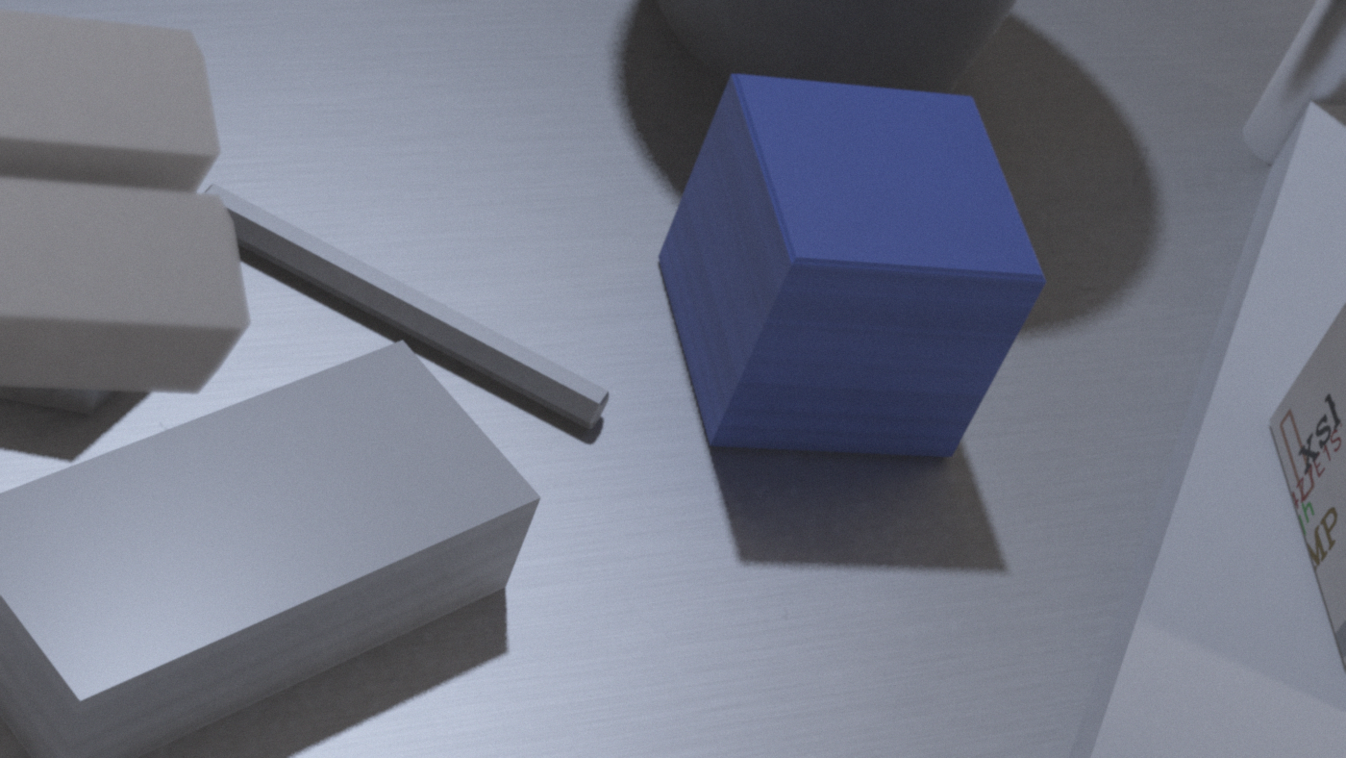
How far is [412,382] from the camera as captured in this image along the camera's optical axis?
40.3 cm

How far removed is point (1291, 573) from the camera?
0.43m

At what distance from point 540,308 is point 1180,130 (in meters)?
0.15

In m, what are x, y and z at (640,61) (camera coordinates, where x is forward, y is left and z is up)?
(0.504, 0.006, 0.058)

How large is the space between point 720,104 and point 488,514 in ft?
0.29

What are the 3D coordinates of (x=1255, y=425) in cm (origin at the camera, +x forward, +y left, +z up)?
(45.7, -9.6, -0.8)

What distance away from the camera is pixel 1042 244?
1.646 ft

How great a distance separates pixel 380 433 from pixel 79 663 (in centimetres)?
6.1

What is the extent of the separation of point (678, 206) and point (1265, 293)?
0.10 m

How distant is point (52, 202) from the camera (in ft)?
0.68

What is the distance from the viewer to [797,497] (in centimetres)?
43.9

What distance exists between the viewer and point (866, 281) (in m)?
0.42

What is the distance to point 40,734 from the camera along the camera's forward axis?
36.0 cm

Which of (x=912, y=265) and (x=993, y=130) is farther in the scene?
(x=993, y=130)

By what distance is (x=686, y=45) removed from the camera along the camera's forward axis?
0.51 m

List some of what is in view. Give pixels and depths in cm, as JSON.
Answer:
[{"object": "cube", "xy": [846, 268], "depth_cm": 41.6}]

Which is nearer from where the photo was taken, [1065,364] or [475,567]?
[475,567]

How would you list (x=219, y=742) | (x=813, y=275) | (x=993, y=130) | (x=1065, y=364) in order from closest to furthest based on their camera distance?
(x=219, y=742), (x=813, y=275), (x=1065, y=364), (x=993, y=130)
